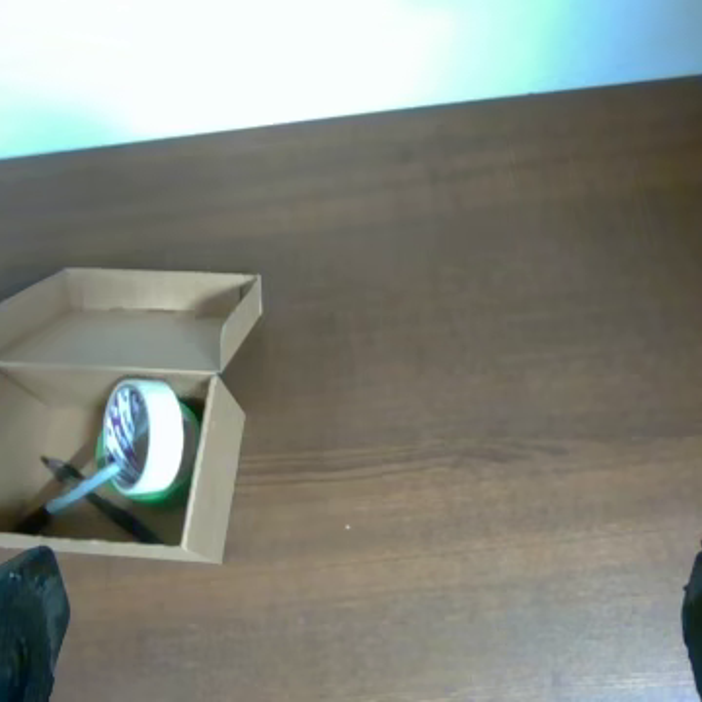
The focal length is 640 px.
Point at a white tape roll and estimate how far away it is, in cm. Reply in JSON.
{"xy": [141, 431], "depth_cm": 49.5}
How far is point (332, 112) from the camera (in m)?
0.729
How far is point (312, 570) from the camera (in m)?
0.529
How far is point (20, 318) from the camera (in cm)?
55.5
